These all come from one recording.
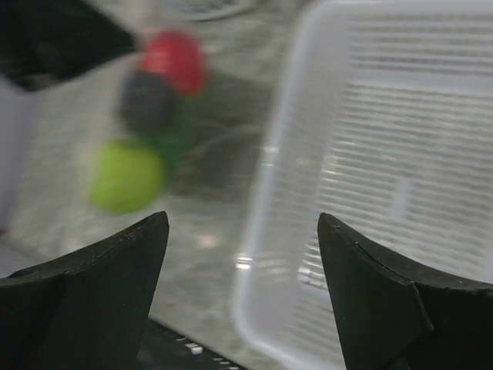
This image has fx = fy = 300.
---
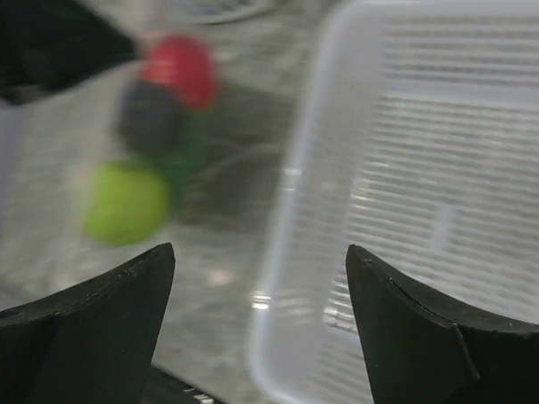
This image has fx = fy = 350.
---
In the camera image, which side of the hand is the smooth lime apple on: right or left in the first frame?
Left.
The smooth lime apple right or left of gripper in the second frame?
Left.
